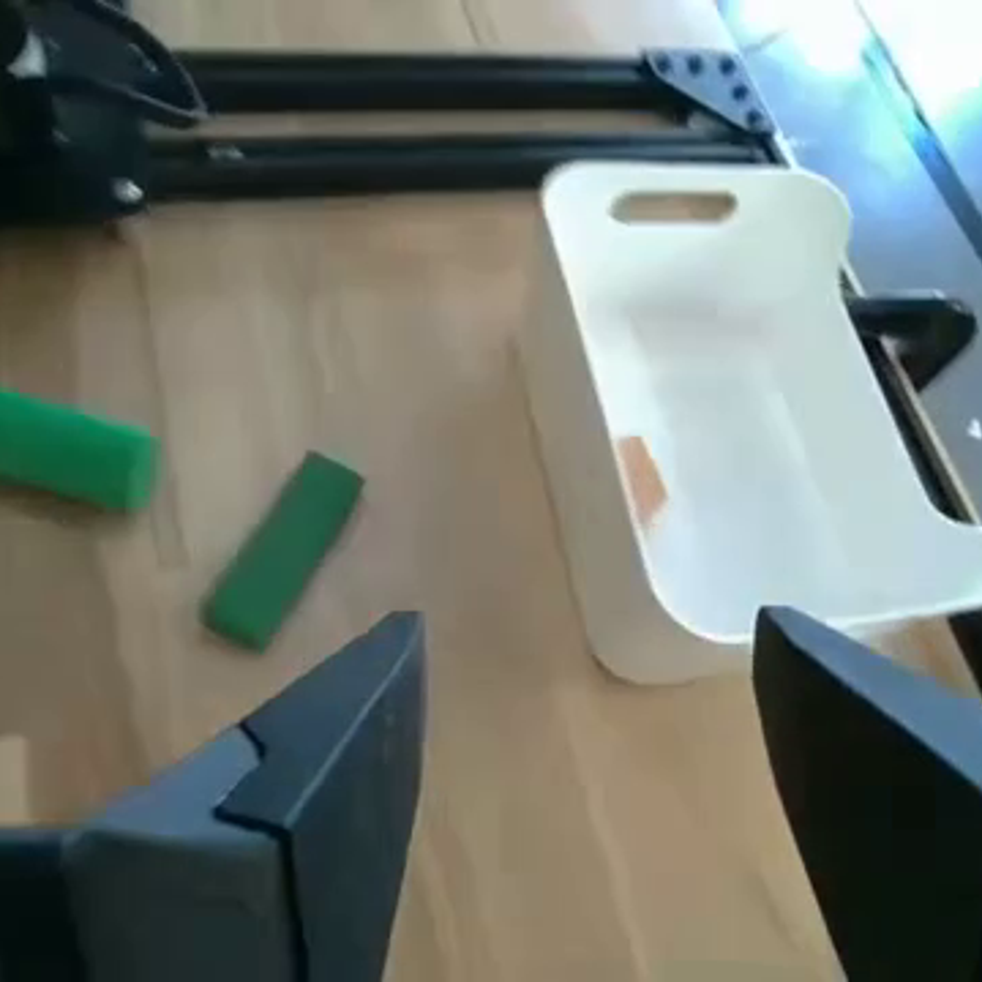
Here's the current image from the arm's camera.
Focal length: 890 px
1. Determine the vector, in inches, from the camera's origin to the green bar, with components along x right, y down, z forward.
(-3.3, 0.8, 12.6)
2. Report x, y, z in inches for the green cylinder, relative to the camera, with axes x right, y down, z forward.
(-6.3, -0.6, 12.1)
